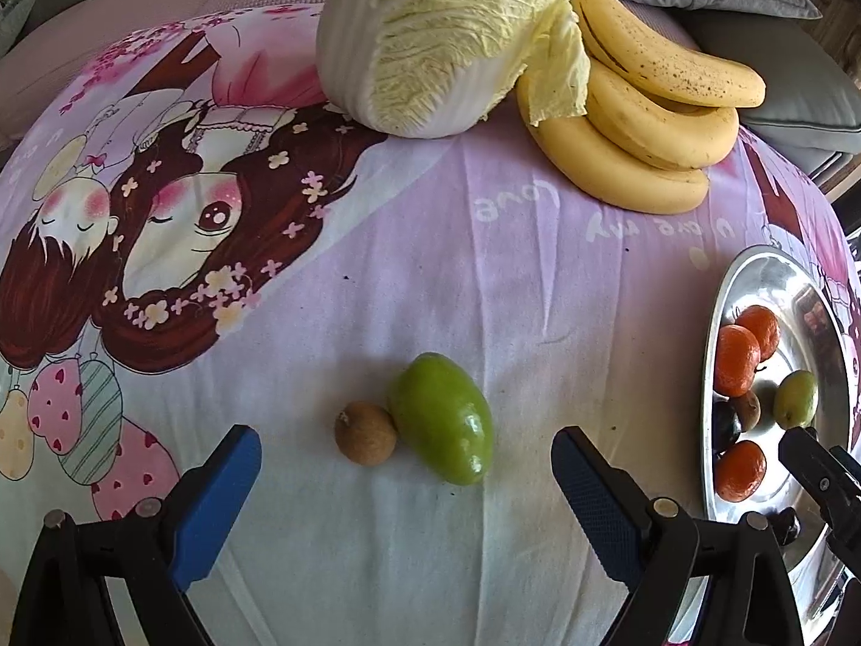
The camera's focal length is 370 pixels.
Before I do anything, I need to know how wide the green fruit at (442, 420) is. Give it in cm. 3.4 cm.
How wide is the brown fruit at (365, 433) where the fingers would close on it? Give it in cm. 2.5 cm.
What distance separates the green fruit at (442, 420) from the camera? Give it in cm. 13.0 cm.
